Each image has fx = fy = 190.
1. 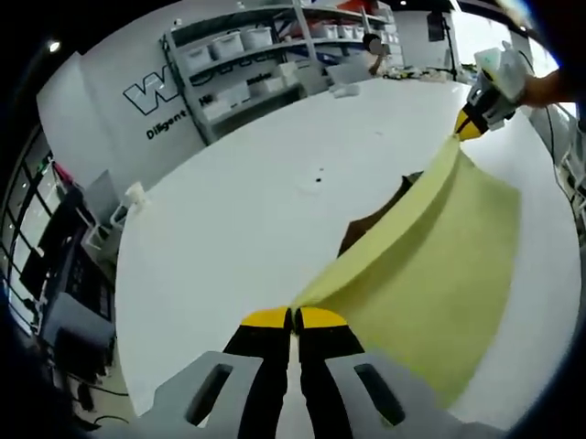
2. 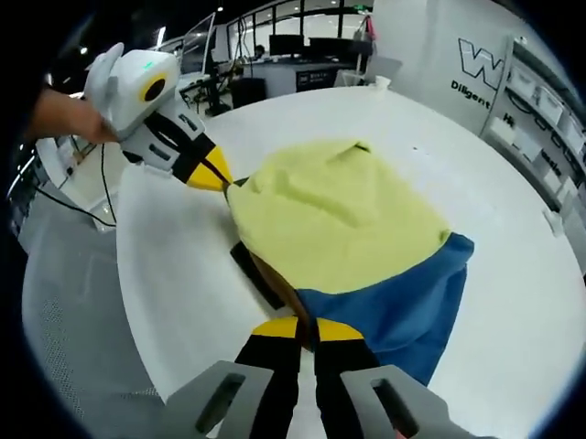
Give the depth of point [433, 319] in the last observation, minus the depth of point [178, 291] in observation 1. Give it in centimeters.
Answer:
-9.5 centimetres
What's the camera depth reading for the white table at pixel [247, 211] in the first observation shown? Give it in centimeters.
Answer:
31.9 centimetres
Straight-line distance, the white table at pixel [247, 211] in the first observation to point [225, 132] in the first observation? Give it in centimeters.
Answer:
215.1 centimetres
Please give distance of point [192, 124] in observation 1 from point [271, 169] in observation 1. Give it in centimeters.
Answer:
212.6 centimetres
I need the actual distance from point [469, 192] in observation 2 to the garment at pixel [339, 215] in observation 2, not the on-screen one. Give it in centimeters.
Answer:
31.3 centimetres
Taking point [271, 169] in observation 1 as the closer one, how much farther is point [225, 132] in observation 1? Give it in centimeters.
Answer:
165.2 centimetres
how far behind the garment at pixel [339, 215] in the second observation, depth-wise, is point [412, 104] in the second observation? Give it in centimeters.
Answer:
41.7 centimetres
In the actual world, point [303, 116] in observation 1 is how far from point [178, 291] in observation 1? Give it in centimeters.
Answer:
64.3 centimetres
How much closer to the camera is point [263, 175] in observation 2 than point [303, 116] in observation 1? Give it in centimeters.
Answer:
40.3 centimetres
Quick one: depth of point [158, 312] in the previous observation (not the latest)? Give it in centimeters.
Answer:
21.6 centimetres
